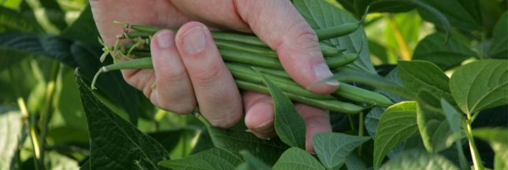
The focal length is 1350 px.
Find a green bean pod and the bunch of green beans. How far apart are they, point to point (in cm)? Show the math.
Green bean pod: at (305, 100), depth ≈ 72.6 cm
Bunch of green beans: at (260, 60), depth ≈ 73.0 cm
Gap in the image plane ≈ 3.3 cm
Depth gap = 73.0 − 72.6 = 0.4 cm
Straight-line distance = √(gap in the image plane² + depth gap²) = √(3.3² + 0.4²) = 3.3 cm
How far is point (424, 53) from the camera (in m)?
0.913
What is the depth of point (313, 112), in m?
0.744
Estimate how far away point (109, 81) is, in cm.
95.9
